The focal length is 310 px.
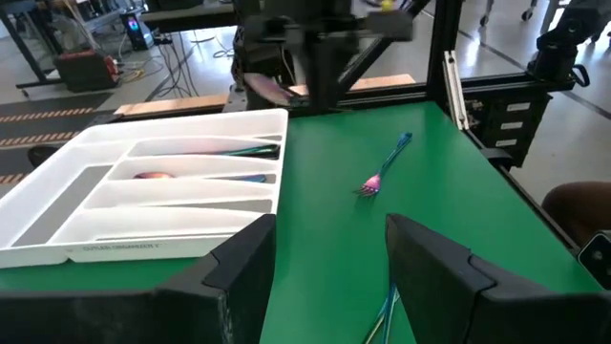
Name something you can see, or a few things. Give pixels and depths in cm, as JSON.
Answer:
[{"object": "fork", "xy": [383, 167], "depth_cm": 47.7}]

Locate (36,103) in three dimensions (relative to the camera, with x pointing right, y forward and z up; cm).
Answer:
(-290.4, 327.8, 76.5)

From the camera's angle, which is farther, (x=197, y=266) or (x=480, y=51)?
(x=480, y=51)

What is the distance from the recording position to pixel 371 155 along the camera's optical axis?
513mm

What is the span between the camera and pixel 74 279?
0.368m

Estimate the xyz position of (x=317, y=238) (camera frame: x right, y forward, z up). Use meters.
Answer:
(0.012, 0.385, -0.078)

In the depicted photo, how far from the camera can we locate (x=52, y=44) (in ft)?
11.771

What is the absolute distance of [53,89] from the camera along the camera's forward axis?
358.9 cm

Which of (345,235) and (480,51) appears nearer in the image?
(345,235)

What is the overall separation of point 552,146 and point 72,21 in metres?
4.987

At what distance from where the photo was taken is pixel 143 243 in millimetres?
353

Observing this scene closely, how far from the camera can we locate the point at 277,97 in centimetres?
61.8

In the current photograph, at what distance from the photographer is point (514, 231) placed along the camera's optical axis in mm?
360

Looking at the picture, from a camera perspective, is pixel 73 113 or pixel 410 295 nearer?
pixel 410 295

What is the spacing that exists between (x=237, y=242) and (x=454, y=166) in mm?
458

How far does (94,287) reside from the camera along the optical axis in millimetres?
356

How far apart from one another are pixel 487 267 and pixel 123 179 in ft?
1.676

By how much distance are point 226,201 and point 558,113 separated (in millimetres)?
2748
